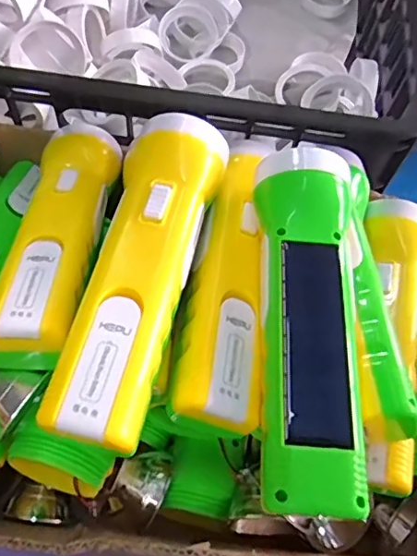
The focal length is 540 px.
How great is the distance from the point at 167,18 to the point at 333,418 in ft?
1.261

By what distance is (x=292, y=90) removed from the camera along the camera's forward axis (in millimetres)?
470

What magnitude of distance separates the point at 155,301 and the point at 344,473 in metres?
0.104

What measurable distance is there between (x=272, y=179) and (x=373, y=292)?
77 mm

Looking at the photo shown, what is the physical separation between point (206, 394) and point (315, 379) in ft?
0.158

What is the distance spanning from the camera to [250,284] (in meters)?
0.283

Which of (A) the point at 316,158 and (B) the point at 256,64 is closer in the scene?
(A) the point at 316,158

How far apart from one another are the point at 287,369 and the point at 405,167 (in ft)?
4.387

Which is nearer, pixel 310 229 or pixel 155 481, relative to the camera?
pixel 310 229

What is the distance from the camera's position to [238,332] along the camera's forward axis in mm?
269

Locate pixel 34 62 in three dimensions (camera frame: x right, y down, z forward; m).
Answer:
(-0.127, -0.158, 0.376)

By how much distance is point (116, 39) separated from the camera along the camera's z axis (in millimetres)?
415

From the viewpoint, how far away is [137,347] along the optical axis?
0.770 ft

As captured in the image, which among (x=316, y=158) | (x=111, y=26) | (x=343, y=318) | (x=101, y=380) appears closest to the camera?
(x=101, y=380)

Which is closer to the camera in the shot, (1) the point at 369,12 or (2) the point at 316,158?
(2) the point at 316,158

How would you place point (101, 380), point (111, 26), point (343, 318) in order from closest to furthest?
point (101, 380) → point (343, 318) → point (111, 26)

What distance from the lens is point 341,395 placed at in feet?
0.786

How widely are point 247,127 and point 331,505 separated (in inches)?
8.45

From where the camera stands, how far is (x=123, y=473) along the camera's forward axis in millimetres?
302

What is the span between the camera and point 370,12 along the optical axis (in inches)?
19.04

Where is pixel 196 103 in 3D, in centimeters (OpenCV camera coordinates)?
(-0.8, -10.6, 31.9)

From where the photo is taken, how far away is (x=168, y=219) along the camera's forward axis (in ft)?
0.861

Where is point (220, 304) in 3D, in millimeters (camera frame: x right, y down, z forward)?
(6, 12, 271)
